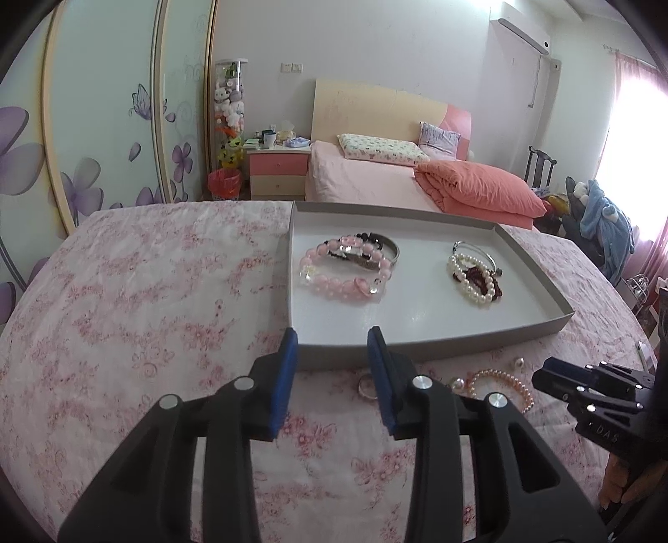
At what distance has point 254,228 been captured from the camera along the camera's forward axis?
0.316 m

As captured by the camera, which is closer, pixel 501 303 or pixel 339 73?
pixel 501 303

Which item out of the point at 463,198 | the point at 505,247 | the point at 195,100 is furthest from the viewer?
the point at 195,100

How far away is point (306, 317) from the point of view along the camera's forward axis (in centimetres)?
21.4

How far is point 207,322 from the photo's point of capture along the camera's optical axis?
0.644ft

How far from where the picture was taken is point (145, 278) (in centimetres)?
22.2

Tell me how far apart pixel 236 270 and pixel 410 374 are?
21.5cm

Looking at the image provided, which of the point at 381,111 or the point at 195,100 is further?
the point at 381,111

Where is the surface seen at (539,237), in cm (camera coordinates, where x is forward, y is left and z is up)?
(44.6, -47.7, 8.0)

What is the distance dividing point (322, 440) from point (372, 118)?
7.301 ft

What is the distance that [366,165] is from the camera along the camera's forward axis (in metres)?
1.575

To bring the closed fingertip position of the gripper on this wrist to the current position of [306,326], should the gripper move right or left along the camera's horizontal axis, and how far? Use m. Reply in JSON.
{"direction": "left", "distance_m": 0.021}

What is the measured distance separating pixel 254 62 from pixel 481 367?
229.3cm

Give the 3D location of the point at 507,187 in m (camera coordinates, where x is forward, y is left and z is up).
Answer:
(1.088, -0.936, 0.455)

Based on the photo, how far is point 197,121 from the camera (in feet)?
4.906

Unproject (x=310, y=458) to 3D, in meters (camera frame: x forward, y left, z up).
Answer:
(0.127, 0.014, -0.114)

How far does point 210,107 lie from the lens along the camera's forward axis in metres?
1.564

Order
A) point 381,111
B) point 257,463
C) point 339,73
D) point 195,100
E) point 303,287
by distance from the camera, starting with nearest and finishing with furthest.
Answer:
1. point 257,463
2. point 303,287
3. point 195,100
4. point 339,73
5. point 381,111

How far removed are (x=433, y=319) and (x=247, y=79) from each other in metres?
2.207

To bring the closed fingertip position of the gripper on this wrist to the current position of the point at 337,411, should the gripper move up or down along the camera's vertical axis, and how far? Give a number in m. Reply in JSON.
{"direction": "down", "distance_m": 0.058}

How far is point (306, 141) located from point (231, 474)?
2069 mm

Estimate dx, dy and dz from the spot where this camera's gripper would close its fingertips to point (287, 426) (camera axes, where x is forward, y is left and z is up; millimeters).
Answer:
(12, 29, -65)

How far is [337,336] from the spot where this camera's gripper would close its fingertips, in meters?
0.075

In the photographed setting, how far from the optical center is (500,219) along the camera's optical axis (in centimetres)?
114.3

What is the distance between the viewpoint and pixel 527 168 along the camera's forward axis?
1867mm

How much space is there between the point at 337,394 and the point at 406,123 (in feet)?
7.519

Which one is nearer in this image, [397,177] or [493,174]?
[493,174]
